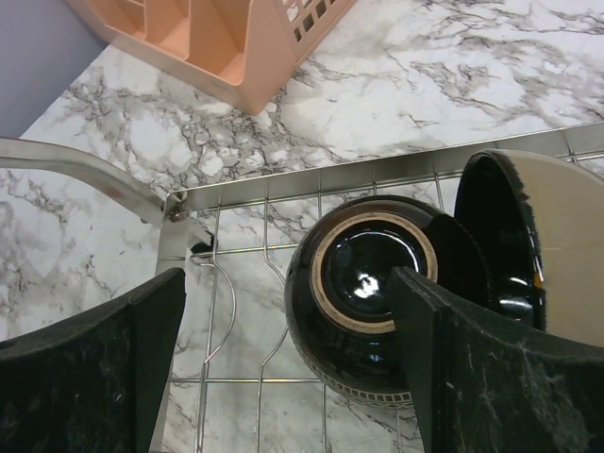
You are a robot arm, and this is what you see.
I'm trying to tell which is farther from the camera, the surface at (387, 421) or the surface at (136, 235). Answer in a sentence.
Ranking the surface at (387, 421) and the surface at (136, 235) by depth, the farther comes out as the surface at (136, 235).
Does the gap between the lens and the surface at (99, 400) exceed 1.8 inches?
Yes
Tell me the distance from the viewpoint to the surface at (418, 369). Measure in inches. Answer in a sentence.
The picture puts the surface at (418, 369) at a depth of 4.5 inches.
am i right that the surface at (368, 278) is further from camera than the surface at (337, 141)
No
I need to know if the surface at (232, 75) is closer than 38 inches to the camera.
Yes
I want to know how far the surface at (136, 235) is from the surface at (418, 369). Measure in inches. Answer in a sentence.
The actual distance between the surface at (136, 235) and the surface at (418, 369) is close to 12.1 inches.
